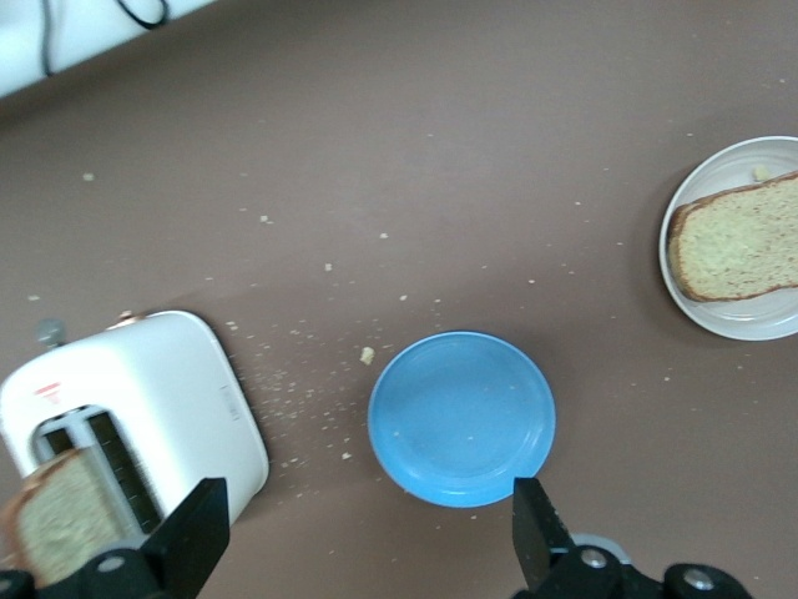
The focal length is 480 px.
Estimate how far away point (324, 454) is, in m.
0.557
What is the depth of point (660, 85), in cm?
47.6
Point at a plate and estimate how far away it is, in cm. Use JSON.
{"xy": [461, 406], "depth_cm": 53.2}
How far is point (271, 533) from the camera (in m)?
0.576
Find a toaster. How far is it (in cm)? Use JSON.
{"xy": [142, 393], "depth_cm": 39.6}
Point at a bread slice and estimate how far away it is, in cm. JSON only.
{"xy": [732, 240], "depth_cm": 47.1}
